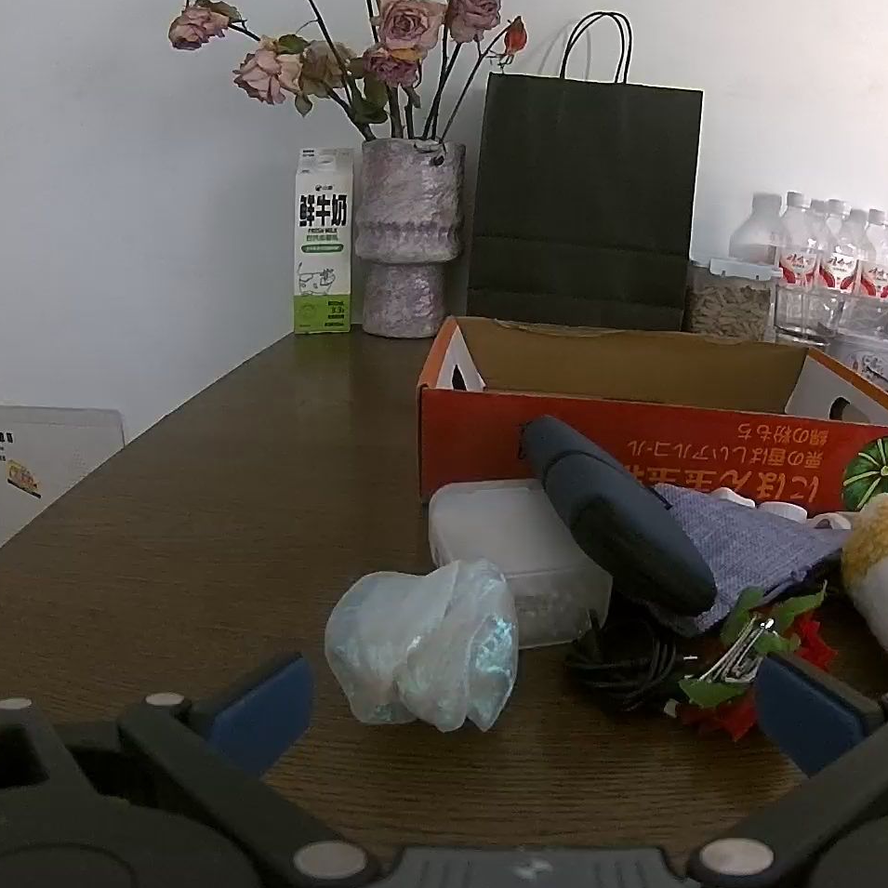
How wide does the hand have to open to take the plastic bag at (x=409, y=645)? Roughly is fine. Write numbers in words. sixty-six millimetres
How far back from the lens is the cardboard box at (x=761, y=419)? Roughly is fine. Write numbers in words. three hundred eighty-nine millimetres
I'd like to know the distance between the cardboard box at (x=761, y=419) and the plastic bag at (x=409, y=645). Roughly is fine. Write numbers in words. two hundred fifty-eight millimetres
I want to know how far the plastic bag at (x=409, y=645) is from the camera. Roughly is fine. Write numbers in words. two hundred twenty millimetres
